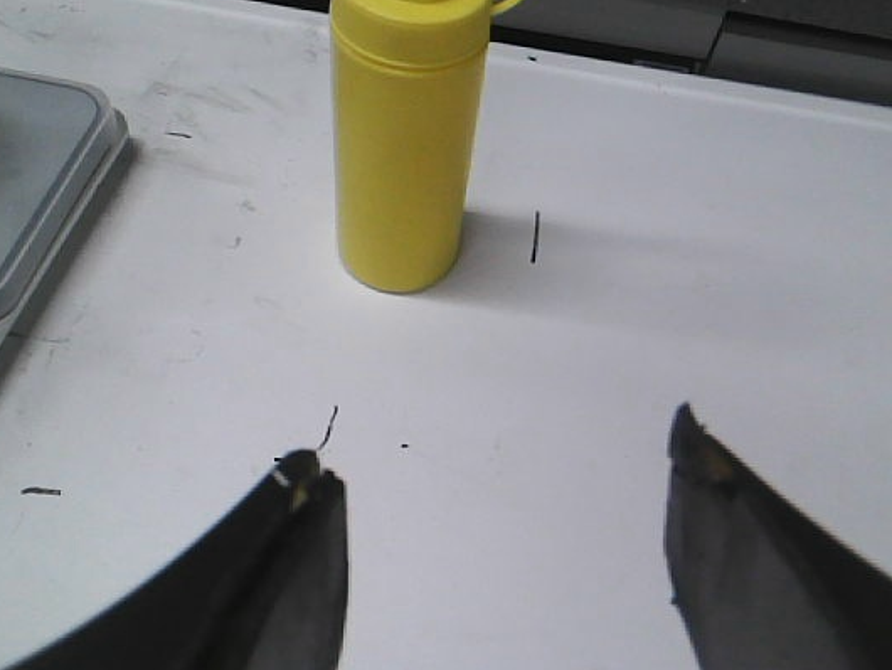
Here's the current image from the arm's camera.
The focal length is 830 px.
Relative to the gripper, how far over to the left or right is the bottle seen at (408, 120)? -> 34 millimetres left
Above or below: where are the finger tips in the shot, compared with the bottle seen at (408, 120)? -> Below
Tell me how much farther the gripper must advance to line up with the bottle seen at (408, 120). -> 223 millimetres
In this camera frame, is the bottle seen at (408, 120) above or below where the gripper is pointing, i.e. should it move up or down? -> Up
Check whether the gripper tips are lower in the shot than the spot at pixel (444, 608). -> No
